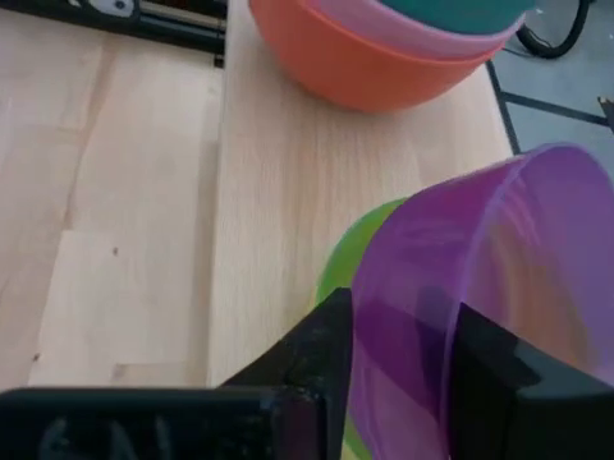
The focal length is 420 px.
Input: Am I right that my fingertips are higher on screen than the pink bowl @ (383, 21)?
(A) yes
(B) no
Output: B
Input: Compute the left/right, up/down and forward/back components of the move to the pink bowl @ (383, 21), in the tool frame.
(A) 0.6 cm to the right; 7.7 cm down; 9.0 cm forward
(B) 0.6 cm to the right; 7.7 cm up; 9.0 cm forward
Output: B
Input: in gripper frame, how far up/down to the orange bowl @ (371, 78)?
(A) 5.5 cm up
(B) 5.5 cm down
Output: A
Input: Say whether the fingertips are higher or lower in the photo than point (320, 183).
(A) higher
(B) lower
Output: B
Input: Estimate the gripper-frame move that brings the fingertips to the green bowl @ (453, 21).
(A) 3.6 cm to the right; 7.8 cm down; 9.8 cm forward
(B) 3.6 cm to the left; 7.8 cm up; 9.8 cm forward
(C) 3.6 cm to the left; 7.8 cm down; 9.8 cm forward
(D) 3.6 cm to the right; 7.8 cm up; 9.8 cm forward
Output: D
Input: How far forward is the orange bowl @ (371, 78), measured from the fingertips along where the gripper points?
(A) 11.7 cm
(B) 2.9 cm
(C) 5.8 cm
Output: A
